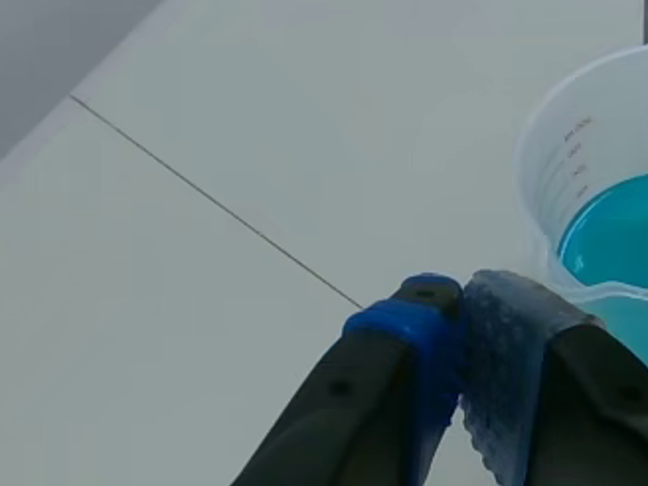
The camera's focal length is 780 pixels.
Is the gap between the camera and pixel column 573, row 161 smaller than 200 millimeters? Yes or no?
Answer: no
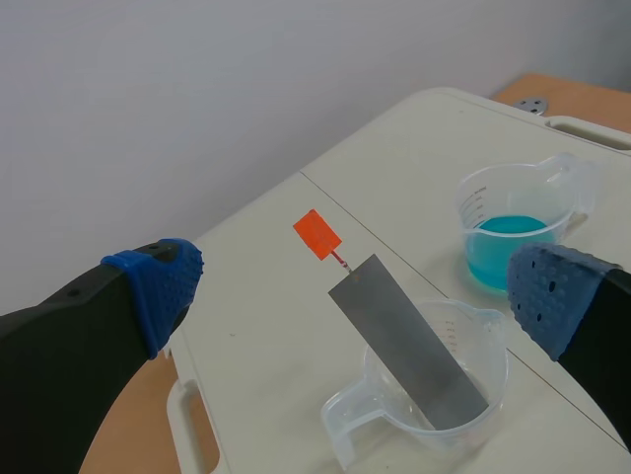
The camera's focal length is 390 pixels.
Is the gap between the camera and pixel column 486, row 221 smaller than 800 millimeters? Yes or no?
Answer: yes
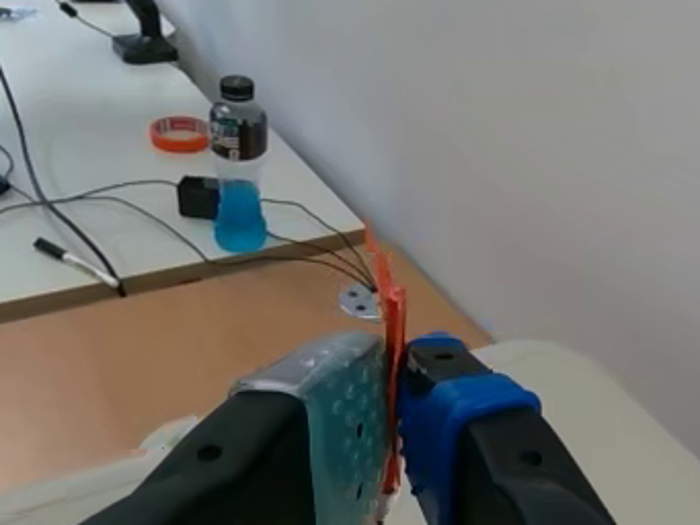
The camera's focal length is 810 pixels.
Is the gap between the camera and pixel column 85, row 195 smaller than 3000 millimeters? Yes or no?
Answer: yes
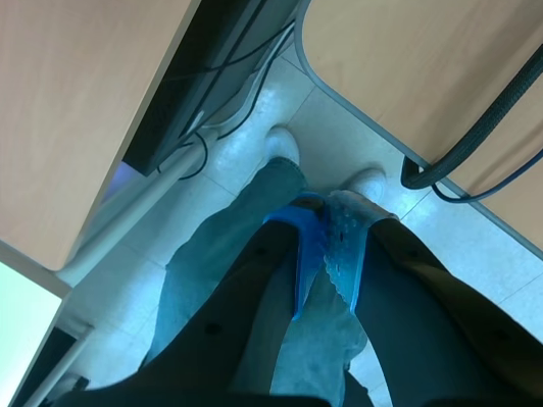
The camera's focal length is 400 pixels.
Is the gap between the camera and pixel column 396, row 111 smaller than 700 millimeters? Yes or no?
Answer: yes
